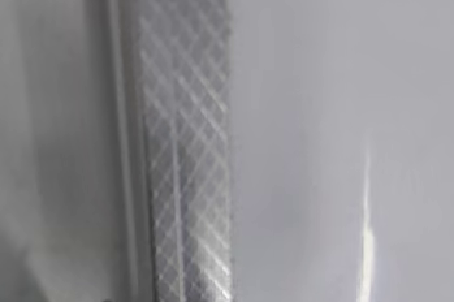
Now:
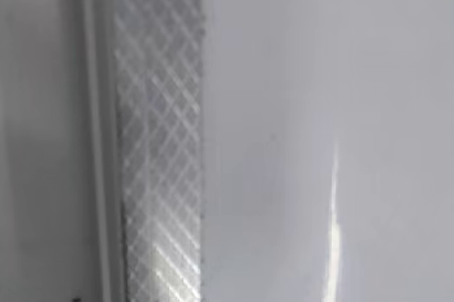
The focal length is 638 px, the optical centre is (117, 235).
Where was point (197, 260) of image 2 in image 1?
[226, 261]
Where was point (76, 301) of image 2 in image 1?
out of view
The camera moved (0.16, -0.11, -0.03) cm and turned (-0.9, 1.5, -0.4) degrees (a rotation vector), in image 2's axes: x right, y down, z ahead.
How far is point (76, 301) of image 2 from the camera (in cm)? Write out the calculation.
Same point in image 1: out of view, so can't triangulate
Depth by eye ≈ 11.4 cm
